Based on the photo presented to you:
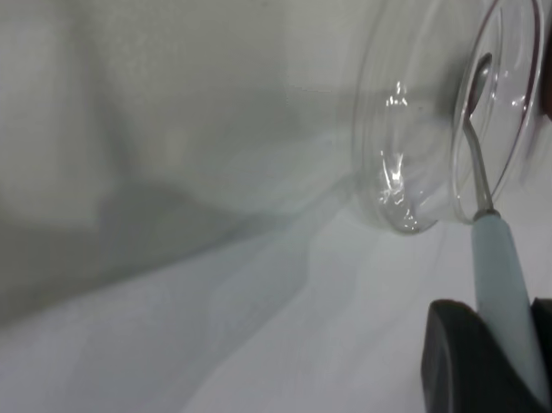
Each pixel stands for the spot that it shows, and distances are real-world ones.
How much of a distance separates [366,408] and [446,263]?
0.081 m

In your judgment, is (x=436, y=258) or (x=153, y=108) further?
(x=436, y=258)

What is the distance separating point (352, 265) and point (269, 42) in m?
0.093

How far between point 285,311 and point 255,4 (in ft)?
0.291

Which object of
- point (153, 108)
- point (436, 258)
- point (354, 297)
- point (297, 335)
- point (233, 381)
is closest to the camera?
point (153, 108)

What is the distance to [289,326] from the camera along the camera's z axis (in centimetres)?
17.1

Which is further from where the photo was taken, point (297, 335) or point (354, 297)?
point (354, 297)

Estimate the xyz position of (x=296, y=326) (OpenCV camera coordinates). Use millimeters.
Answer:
(7, 38, 175)

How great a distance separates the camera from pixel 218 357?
0.146 meters

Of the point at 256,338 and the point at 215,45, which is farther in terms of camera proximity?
the point at 256,338

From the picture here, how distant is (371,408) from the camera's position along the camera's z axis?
9.85 inches

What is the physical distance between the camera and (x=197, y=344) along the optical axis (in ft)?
0.453

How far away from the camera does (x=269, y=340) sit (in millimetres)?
164

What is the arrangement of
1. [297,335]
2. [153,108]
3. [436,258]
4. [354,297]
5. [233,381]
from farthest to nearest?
[436,258] > [354,297] > [297,335] > [233,381] > [153,108]

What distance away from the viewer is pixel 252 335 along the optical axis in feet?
0.512

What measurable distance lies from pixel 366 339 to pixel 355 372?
1.4 cm

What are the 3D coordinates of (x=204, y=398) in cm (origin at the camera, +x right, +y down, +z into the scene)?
(-1.9, 5.1, 14.7)

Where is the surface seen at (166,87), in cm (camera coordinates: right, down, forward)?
(-2.1, -2.3, 10.8)

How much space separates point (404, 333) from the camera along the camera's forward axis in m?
0.254

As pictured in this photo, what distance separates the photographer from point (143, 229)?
11.4 cm

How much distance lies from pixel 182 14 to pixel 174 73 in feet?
0.035

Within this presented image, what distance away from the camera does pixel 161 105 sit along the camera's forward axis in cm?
10.8
